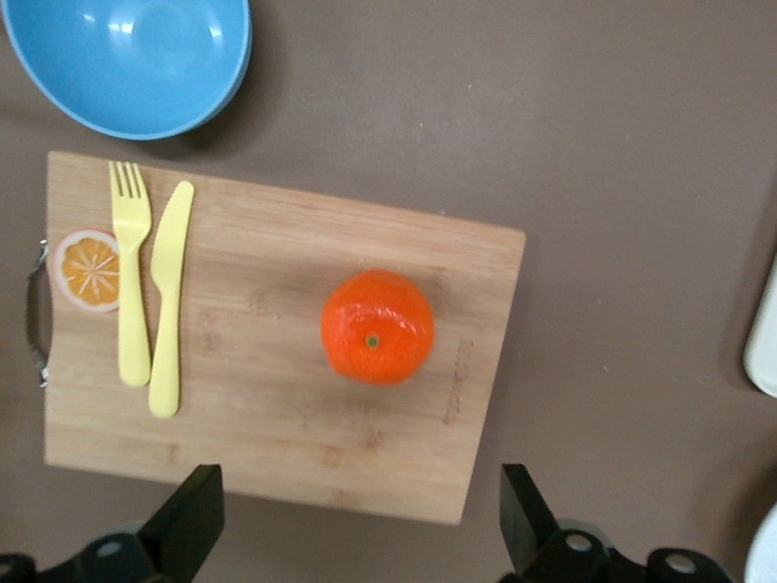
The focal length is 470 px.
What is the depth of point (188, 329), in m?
0.339
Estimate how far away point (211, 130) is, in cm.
32.1
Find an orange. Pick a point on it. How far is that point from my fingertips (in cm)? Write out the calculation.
Where the fingertips would meet: pixel (362, 474), depth ≈ 16.4 cm
Orange: pixel (376, 316), depth ≈ 28.3 cm
Ahead = object depth − fingertip depth = 28.3 − 16.4 = 11.9 cm
Right of the fingertips ≈ 0.1 cm
Down from the fingertips ≈ -5.0 cm
Total distance = √(ahead² + right² + down²) = √(11.9² + 0.1² + (-5.0)²) = 12.9 cm
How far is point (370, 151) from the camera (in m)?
0.326
